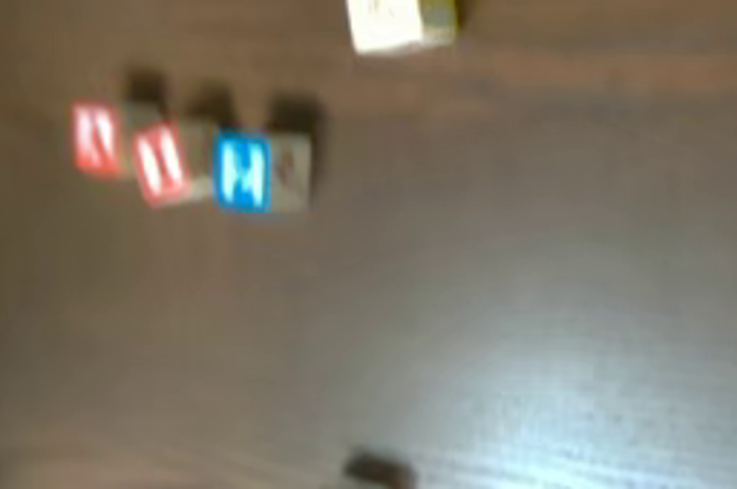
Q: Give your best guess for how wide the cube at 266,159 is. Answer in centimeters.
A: roughly 4.1cm
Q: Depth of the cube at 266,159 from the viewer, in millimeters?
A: Depth: 391mm.
